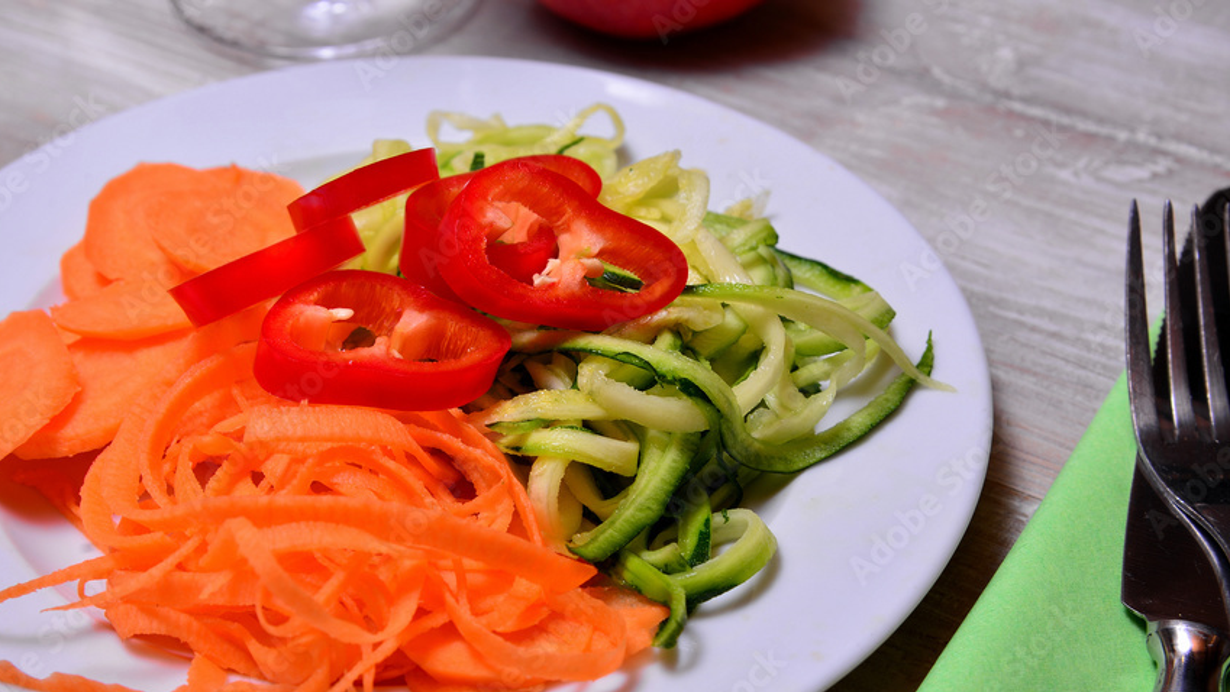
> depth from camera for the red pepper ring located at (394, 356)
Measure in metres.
0.318 metres
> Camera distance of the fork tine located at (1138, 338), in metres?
0.333 metres
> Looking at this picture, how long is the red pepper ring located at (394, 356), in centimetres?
5.1 centimetres
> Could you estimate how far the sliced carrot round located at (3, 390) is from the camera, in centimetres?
33.1 centimetres
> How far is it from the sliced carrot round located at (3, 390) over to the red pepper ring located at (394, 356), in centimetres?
8.6 centimetres
